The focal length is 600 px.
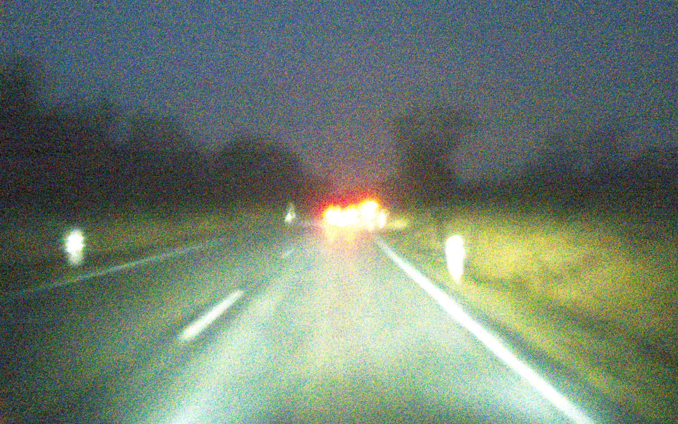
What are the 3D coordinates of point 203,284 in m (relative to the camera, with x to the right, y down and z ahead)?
(-2.72, 1.39, 12.06)

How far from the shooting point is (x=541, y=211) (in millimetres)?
22187

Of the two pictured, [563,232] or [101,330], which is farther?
[563,232]

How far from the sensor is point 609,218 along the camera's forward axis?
15693 millimetres

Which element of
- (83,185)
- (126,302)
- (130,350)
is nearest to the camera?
(130,350)

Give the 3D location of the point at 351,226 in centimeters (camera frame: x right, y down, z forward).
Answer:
(91, 99, 4297)

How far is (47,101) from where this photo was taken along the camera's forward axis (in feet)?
96.9

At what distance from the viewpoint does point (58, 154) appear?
965 inches

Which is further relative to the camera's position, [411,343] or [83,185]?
[83,185]

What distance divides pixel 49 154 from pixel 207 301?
16.8 metres

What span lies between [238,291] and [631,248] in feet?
27.3

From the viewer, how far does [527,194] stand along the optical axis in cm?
2641

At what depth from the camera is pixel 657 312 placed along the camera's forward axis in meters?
9.26

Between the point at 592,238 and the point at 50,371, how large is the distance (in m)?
13.3

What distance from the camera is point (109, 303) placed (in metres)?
9.41

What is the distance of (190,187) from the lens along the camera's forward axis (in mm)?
44778

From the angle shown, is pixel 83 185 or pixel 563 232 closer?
pixel 563 232

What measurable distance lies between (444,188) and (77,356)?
180 ft

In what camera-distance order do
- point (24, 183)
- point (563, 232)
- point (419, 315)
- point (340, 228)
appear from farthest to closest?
1. point (340, 228)
2. point (24, 183)
3. point (563, 232)
4. point (419, 315)

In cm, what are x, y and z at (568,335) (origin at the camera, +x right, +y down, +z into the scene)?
(283, 144, 730)

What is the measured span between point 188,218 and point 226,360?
114 feet

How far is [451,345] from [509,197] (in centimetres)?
2303

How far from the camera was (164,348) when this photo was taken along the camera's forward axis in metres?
6.51
